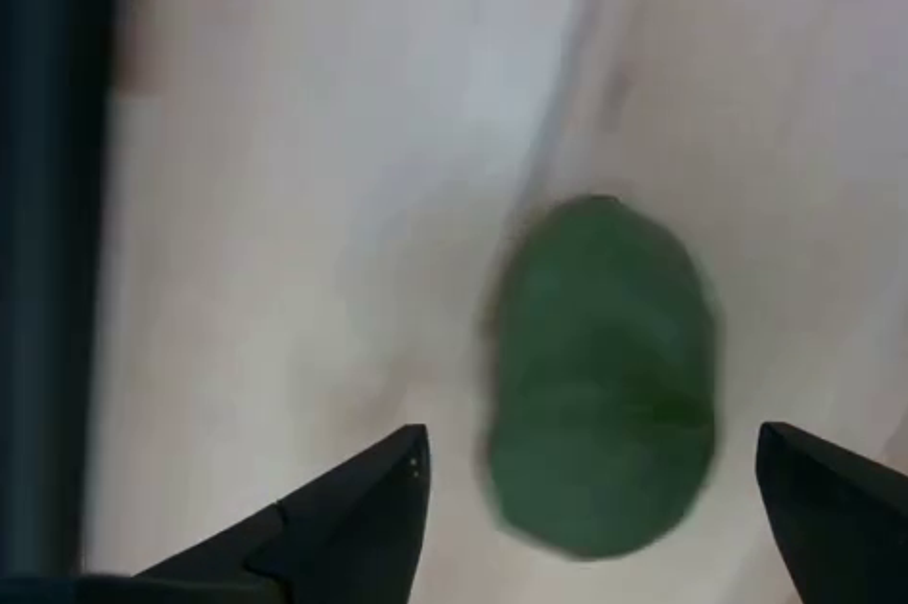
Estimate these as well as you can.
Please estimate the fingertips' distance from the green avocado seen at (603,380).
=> That's about 1.3 centimeters.
